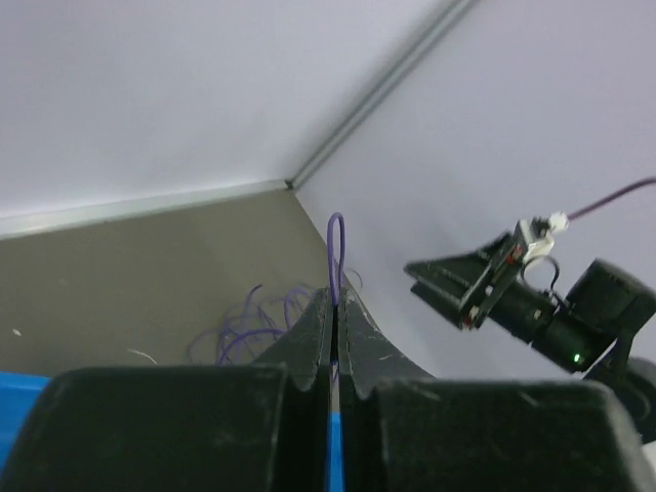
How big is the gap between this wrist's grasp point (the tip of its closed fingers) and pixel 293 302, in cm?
57.7

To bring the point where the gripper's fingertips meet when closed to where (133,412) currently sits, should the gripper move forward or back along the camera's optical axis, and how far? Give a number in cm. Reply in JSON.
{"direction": "back", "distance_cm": 11.7}

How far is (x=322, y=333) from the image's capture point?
0.098 metres

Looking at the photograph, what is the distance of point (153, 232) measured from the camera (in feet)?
2.009

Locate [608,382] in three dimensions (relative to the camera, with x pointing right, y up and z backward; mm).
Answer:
(258, -128, -371)

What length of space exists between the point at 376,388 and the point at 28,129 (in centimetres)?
51.2

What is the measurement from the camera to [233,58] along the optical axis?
49.1 cm

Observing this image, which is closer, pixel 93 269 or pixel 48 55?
pixel 48 55

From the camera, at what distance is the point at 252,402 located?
0.032 metres

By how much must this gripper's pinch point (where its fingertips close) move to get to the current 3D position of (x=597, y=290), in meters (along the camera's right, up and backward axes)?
(0.255, -0.023, -0.235)

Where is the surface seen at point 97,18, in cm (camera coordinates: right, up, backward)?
(-21.0, 20.3, -35.3)

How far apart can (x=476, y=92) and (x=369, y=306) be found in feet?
1.522

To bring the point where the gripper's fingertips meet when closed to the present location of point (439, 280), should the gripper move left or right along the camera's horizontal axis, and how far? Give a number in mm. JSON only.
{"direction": "right", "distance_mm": 117}

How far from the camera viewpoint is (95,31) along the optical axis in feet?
1.188

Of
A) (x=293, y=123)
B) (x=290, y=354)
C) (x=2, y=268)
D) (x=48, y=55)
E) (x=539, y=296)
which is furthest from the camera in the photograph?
(x=293, y=123)

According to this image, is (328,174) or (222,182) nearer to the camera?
(222,182)

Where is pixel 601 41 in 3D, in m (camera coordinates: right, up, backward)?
(0.371, 0.284, -0.548)

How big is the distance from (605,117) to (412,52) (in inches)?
12.55

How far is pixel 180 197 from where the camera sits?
681 millimetres

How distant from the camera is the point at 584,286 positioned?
393mm

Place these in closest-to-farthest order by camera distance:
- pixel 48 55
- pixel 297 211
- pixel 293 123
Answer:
1. pixel 48 55
2. pixel 293 123
3. pixel 297 211

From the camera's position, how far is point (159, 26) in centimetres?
39.4

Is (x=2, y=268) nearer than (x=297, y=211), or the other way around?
(x=2, y=268)

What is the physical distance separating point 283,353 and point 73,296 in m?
0.517

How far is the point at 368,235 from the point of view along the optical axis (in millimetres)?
843

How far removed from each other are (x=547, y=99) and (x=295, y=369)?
0.667 metres

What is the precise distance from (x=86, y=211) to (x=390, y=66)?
21.60 inches
